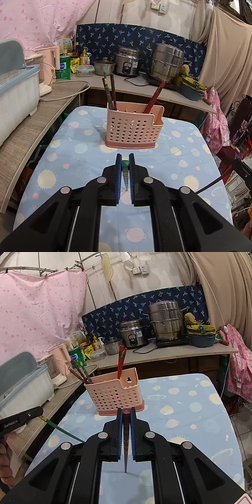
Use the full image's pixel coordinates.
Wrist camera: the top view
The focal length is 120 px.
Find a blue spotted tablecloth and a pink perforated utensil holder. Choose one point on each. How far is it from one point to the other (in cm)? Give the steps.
Blue spotted tablecloth: at (78, 155), depth ≈ 35.8 cm
Pink perforated utensil holder: at (133, 127), depth ≈ 36.3 cm
Offset across the image ≈ 19.9 cm
Depth offset = 36.3 − 35.8 = 0.5 cm
Distance = √(offset across the image² + depth offset²) = √(19.9² + 0.5²) = 19.9 cm
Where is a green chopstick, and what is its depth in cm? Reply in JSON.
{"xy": [126, 174], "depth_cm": 11.7}
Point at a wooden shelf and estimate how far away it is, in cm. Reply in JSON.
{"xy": [27, 135], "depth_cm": 29.4}
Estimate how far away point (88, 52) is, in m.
1.110
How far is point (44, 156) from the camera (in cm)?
32.2
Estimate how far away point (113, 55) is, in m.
1.121
